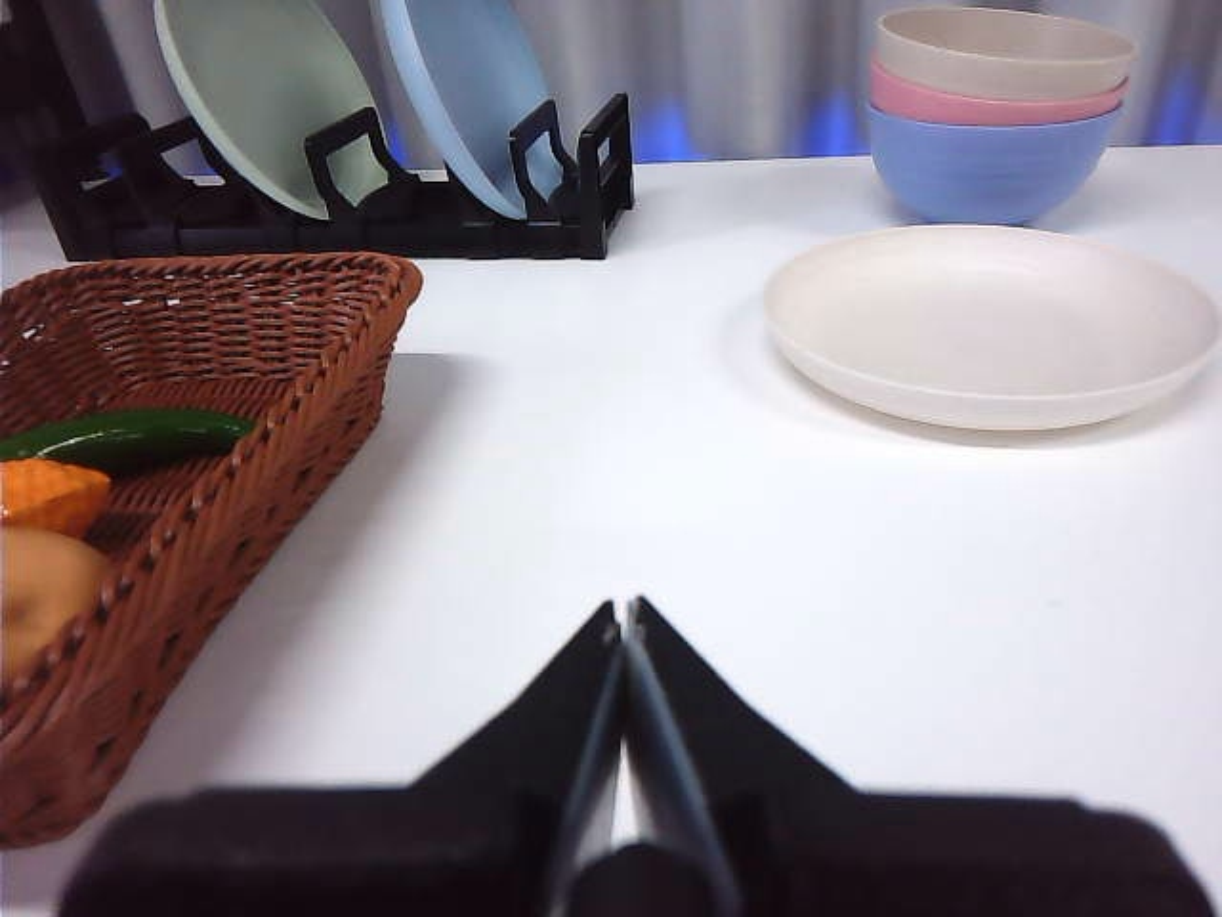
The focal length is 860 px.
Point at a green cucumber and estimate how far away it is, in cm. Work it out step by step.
Position in the image: (117, 440)
Endpoints: (124, 412), (130, 473)
Size in pixels = √((130 − 124)² + (473 − 412)²) = 61 px
Real size ≈ 2.4 cm
Depth = focal length × real size ÷ size in pixels = 860 × 2.4 ÷ 61 = 33.8 cm
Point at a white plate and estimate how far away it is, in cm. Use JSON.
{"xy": [951, 325], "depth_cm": 43.8}
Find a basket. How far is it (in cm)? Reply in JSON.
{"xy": [277, 339], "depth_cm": 41.4}
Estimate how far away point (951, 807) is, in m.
0.057
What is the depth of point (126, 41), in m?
0.739
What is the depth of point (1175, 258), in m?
0.507
